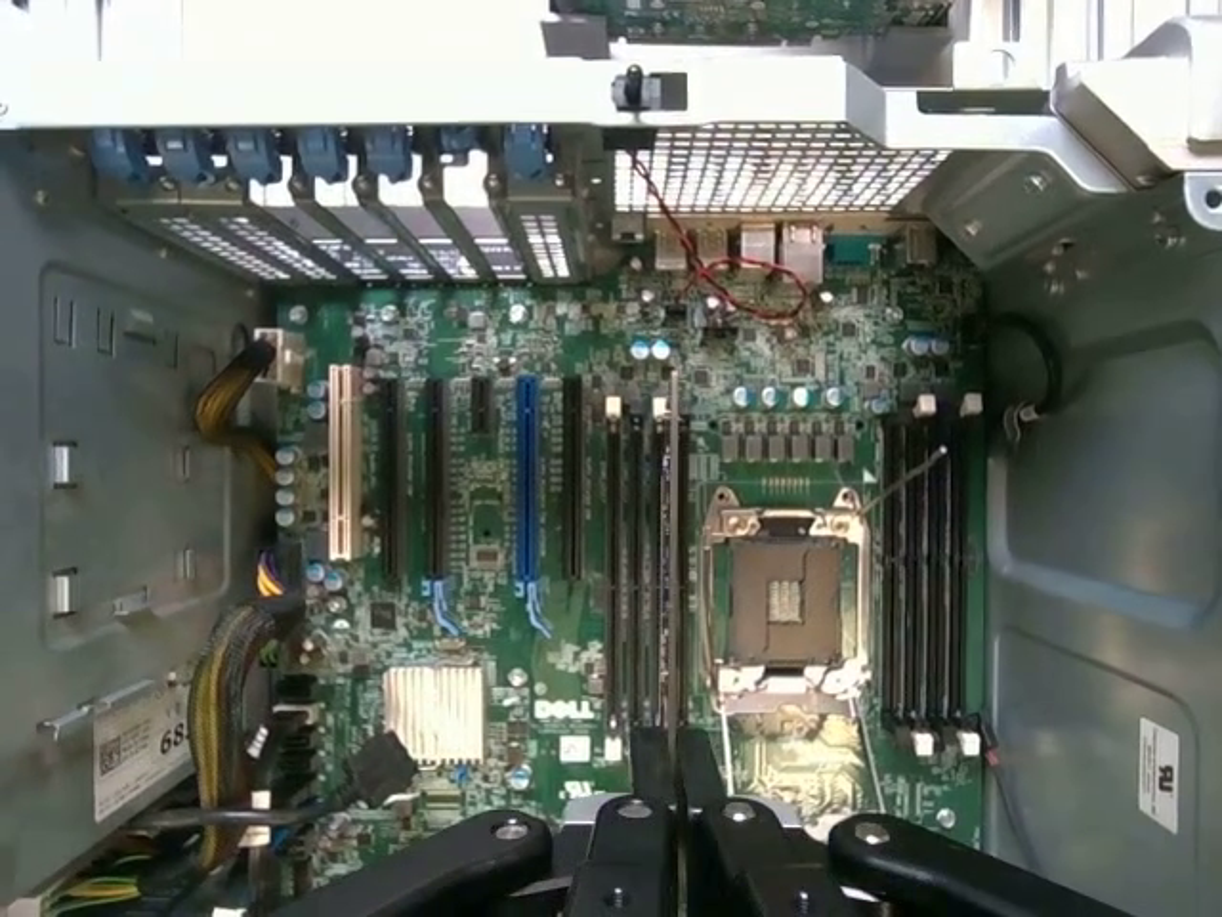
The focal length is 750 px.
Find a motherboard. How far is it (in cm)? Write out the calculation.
Pixel: (579, 514)
Edges: (301, 570), (981, 532)
Size in pixels = sqrt((981 - 301)**2 + (570 - 532)**2) = 681 px
Real size ~ 30.9 cm
Distance from the camera = focal length * real size / size in pixels = 750 * 30.9 / 681 = 34.0 cm
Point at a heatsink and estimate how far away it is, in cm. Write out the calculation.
Pixel: (434, 702)
Edges: (386, 714), (484, 714)
Size in pixels = 484 - 386 = 98 px
Real size ~ 4.3 cm
Distance from the camera = focal length * real size / size in pixels = 750 * 4.3 / 98 = 32.9 cm
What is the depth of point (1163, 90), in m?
0.192
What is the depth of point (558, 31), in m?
0.327
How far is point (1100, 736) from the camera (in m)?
0.262
